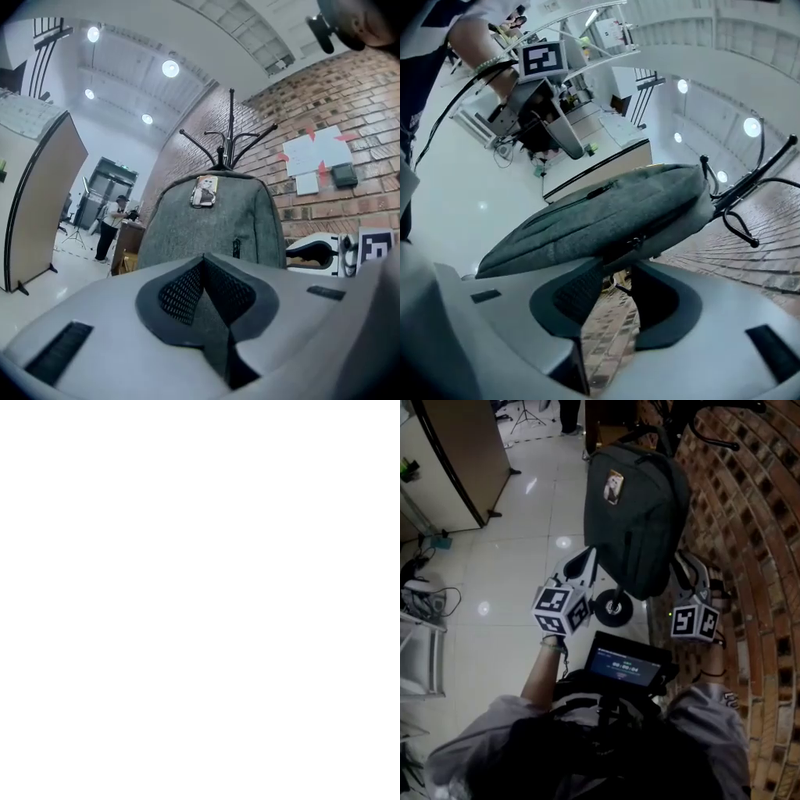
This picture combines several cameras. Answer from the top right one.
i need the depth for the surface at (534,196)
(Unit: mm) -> 1776 mm.
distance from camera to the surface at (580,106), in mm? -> 2947 mm.
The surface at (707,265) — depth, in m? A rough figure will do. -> 0.56 m.
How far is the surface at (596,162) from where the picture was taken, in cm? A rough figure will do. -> 167 cm.
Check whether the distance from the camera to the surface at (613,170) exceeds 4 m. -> No.
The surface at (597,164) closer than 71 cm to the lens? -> No.
